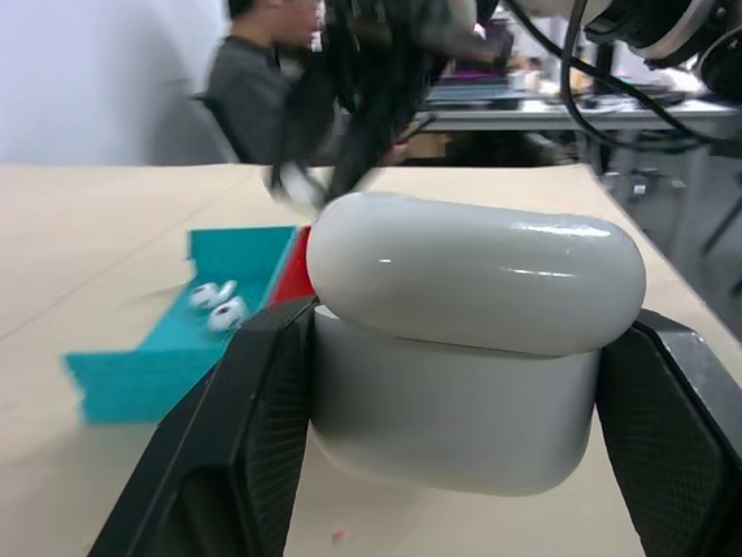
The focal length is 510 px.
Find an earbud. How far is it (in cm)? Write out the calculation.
Position in the image: (228, 316)
Endpoints: (209, 326), (246, 306)
Apparent size = √((246 − 209)² + (326 − 306)²) = 42 px
Actual size ≈ 2.3 cm
Distance from the camera = focal length × actual size ÷ apparent size = 510 × 2.3 ÷ 42 = 27.9 cm
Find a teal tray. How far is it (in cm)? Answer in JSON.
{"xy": [110, 397], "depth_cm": 21.7}
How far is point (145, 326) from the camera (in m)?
0.33
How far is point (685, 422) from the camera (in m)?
0.06
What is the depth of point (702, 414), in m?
0.06
